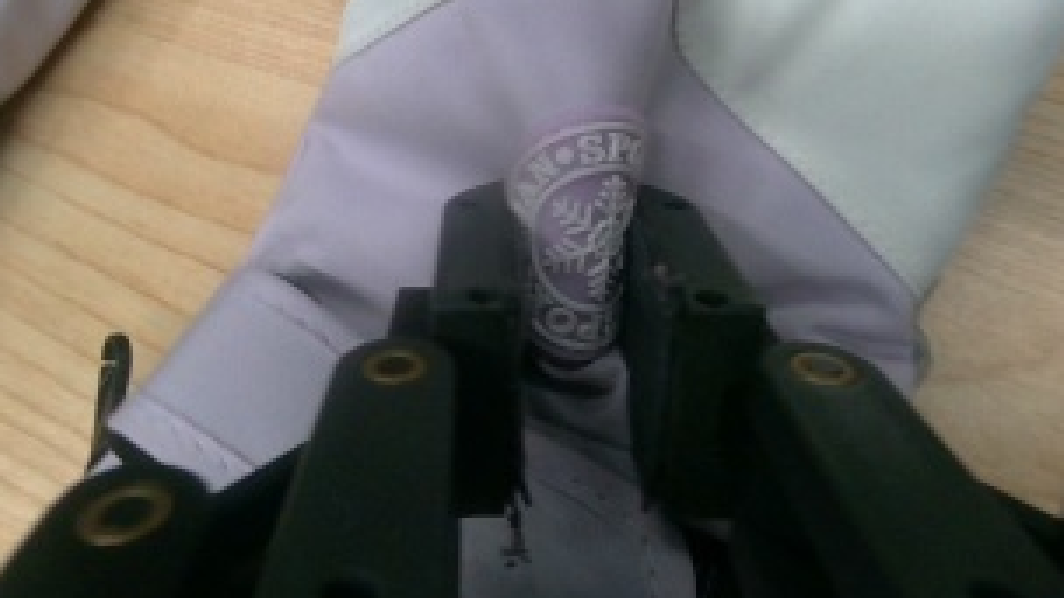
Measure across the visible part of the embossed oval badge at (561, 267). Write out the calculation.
Actual span: about 2.8 cm
Edge pixels: (549, 355), (581, 127)
Span in the image = sqrt((581 - 549)^2 + (355 - 127)^2) = 230 px
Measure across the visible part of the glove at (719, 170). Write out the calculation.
Actual span: about 8.6 cm
Edge pixels: (351, 0), (935, 270)
Span in the image = sqrt((935 - 351)^2 + (270 - 0)^2) = 643 px
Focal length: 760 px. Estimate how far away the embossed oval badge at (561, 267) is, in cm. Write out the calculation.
Distance = focal length * actual span / span in the image = 760 * 2.8 / 230 = 9.3 cm
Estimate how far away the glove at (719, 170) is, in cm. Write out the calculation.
Distance = focal length * actual span / span in the image = 760 * 8.6 / 643 = 10.2 cm
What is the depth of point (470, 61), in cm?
9.4
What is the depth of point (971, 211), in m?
0.11
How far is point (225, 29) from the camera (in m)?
0.16
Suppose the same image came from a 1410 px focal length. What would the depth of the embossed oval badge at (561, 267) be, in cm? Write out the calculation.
Distance = focal length * actual span / span in the image = 1410 * 2.8 / 230 = 17.2 cm
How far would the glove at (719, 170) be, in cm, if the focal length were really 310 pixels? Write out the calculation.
Distance = focal length * actual span / span in the image = 310 * 8.6 / 643 = 4.1 cm
